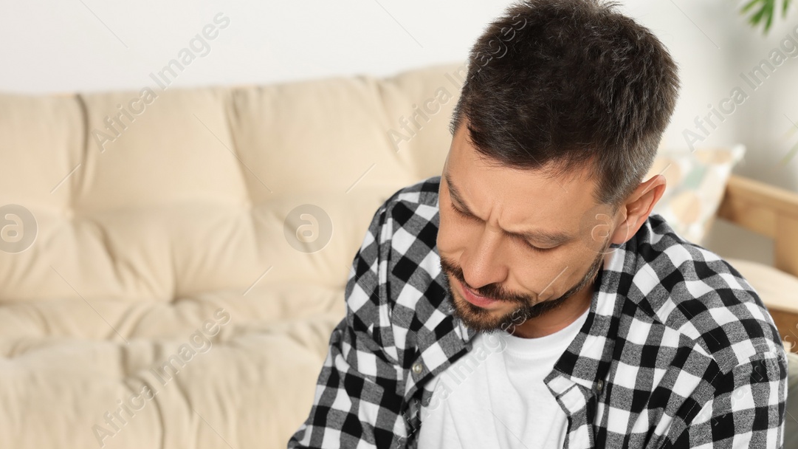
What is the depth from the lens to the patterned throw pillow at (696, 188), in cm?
293.8
